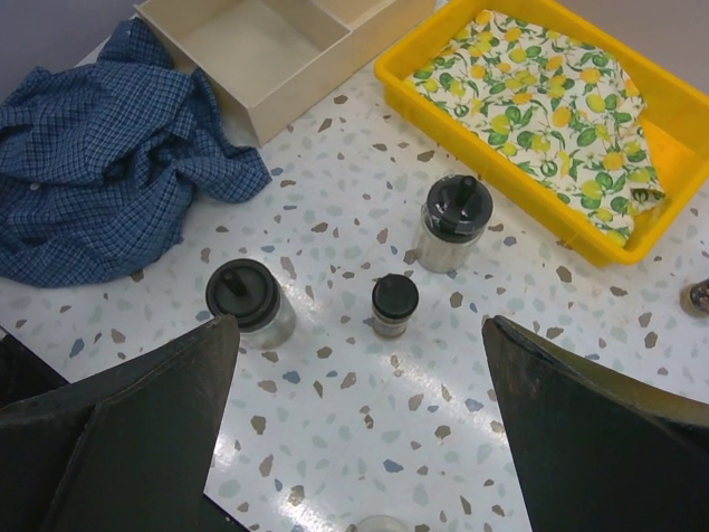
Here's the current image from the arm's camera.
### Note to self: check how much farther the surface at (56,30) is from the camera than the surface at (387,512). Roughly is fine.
approximately 182 millimetres

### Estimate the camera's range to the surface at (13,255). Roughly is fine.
approximately 486 millimetres

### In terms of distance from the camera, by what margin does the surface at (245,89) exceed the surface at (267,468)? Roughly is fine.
approximately 154 millimetres

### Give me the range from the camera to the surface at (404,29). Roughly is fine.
approximately 607 millimetres

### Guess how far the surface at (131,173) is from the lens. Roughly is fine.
approximately 490 millimetres

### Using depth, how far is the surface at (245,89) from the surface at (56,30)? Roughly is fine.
approximately 270 millimetres

